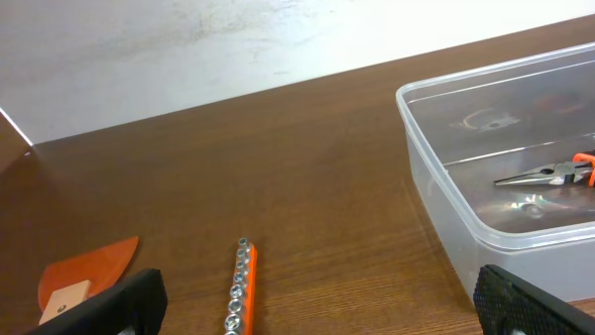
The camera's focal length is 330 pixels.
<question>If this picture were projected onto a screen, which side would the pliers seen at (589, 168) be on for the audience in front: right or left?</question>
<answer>right</answer>
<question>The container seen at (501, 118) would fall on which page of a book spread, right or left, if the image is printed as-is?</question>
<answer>right</answer>
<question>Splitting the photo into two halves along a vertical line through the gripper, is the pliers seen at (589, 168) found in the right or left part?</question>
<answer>right</answer>
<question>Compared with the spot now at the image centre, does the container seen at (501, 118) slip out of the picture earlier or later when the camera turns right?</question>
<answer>later</answer>
